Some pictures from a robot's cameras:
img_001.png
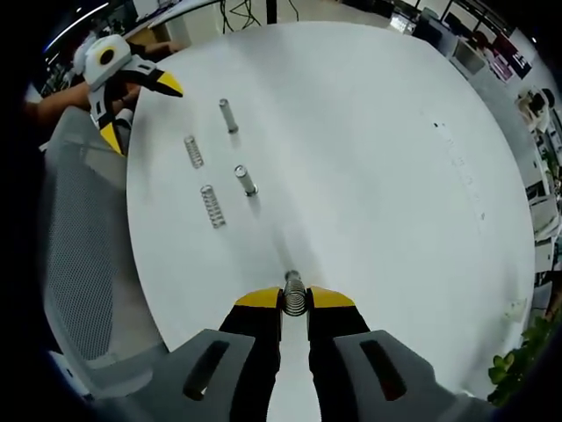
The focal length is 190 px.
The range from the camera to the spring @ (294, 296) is eleven centimetres.
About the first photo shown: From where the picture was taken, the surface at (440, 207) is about twenty-two centimetres away.
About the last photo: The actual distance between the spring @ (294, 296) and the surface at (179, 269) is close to sixteen centimetres.
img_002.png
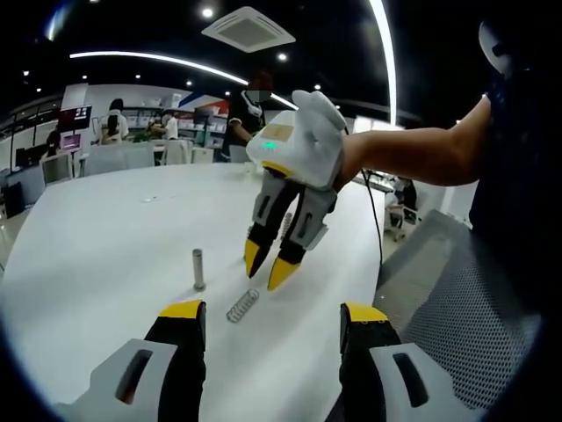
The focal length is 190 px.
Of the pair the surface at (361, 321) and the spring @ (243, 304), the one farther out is the spring @ (243, 304).
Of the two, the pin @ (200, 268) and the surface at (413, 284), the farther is the surface at (413, 284).
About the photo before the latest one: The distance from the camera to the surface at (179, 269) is nineteen centimetres.
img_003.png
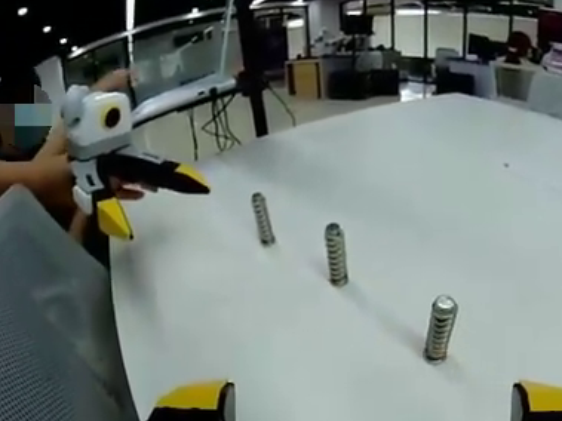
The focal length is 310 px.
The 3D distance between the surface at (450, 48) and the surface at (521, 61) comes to three hundred thirty-nine centimetres.
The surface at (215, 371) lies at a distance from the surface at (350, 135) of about fifty-six centimetres.
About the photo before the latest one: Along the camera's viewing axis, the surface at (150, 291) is eighteen centimetres out.
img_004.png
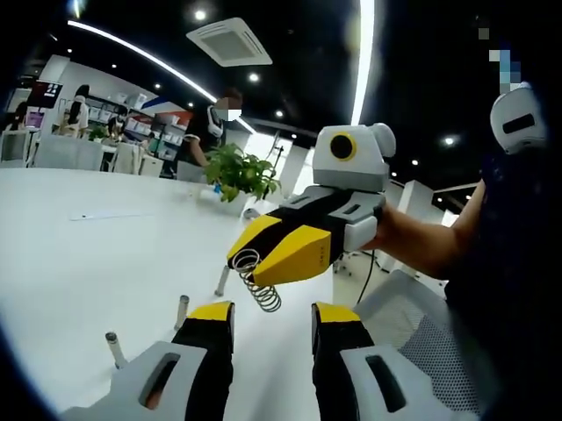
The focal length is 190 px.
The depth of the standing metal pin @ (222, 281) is twenty-nine centimetres.
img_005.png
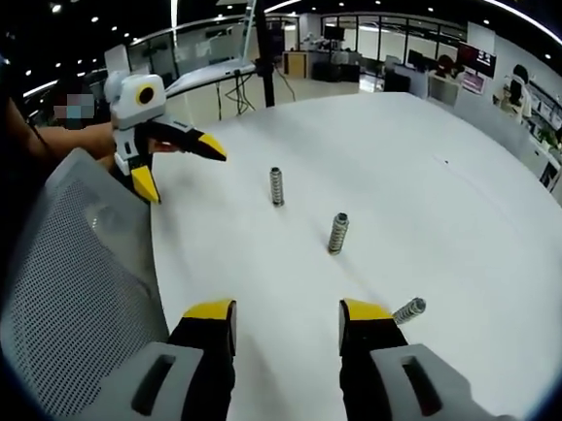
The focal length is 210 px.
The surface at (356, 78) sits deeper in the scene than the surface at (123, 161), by three hundred eighty-nine centimetres.
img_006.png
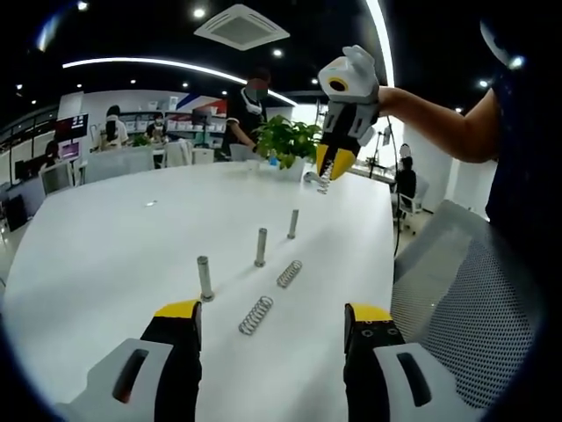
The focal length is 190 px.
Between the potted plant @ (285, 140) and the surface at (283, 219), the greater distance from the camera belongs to the potted plant @ (285, 140).
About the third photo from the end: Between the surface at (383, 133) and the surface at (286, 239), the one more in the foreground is the surface at (286, 239).
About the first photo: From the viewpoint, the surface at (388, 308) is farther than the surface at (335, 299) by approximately ten centimetres.
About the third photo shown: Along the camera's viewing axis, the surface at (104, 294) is thirty-five centimetres out.
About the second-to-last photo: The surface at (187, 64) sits three hundred fifty-six centimetres from the camera.
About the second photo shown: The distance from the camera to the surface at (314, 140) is thirteen centimetres.
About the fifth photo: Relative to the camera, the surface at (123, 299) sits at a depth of nineteen centimetres.
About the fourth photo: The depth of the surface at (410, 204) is three hundred eighty centimetres.
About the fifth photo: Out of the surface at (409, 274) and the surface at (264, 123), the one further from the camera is the surface at (264, 123).
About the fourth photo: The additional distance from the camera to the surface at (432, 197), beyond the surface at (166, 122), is sixty-four centimetres.
